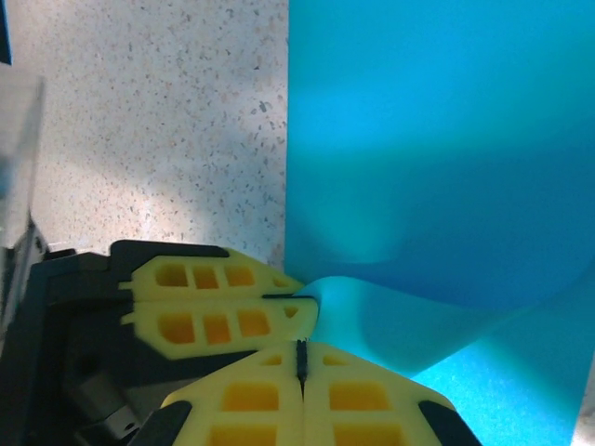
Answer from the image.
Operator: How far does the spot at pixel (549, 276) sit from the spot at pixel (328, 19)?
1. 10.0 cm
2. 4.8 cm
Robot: 1. 10.0 cm
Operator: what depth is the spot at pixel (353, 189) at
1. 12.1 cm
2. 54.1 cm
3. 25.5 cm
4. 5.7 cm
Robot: 1. 12.1 cm
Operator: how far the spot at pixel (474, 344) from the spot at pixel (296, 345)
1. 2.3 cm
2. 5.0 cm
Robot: 2. 5.0 cm
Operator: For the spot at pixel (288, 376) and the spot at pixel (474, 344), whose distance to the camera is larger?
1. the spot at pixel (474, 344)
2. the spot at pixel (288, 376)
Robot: 1. the spot at pixel (474, 344)
